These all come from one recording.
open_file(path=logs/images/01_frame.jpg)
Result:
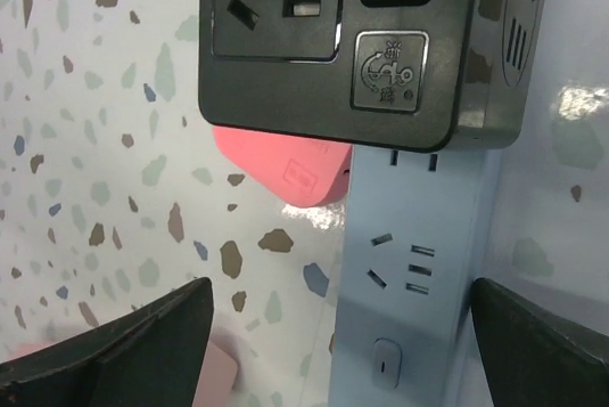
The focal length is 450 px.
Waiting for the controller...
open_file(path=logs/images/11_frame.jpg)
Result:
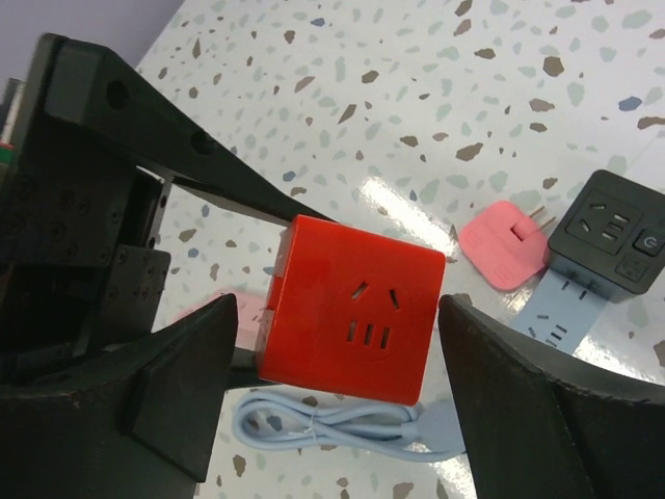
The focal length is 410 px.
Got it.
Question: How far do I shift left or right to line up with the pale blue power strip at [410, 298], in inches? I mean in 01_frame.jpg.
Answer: 0.8 right

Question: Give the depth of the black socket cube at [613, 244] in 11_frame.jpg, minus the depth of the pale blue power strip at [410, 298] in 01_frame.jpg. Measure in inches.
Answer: 3.9

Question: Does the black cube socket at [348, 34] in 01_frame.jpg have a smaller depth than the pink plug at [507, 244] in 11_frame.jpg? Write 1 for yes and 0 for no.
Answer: 1

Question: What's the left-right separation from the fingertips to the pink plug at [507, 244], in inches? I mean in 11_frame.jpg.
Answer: 5.3 right

